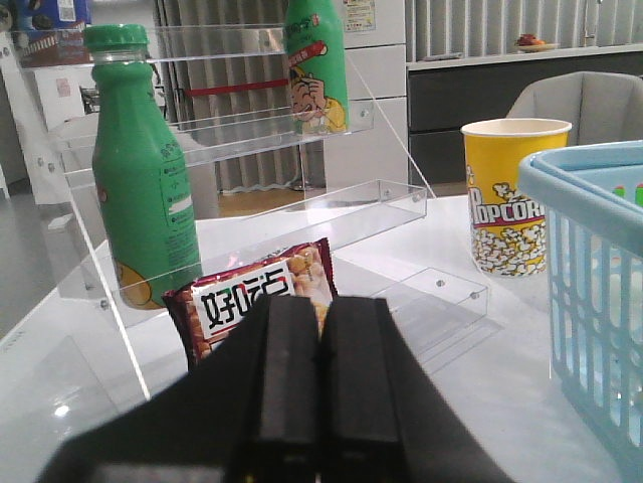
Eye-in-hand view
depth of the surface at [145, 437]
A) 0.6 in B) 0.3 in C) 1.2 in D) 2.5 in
D

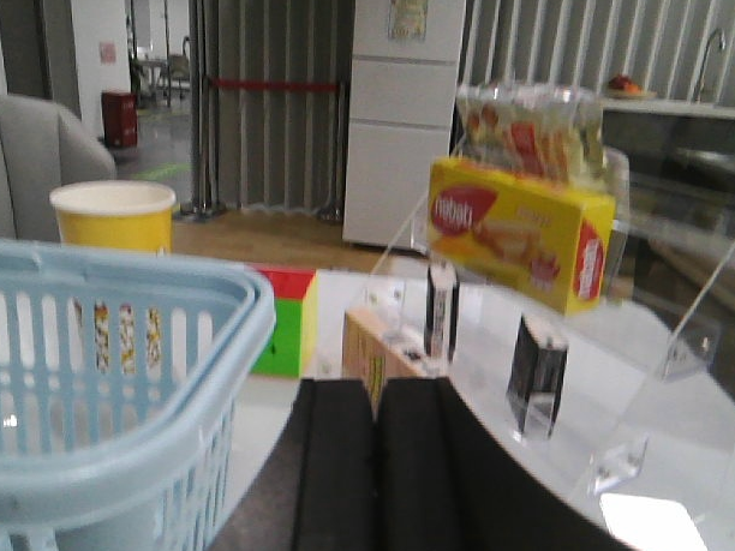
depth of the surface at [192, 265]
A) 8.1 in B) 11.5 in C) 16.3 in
C

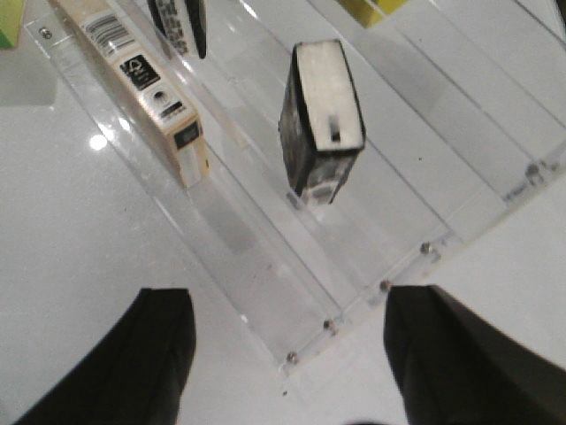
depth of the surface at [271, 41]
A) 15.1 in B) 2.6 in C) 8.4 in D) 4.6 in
A

